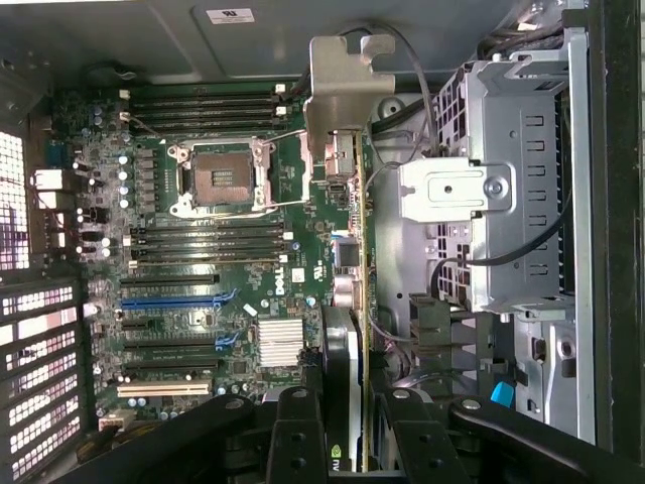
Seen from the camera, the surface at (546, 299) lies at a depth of 290 millimeters.
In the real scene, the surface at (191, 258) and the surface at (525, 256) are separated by 291 millimeters, point to point.
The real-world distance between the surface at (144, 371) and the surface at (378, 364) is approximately 321 millimeters.
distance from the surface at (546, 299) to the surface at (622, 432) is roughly 91 millimeters
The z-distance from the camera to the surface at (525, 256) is 304 millimeters.
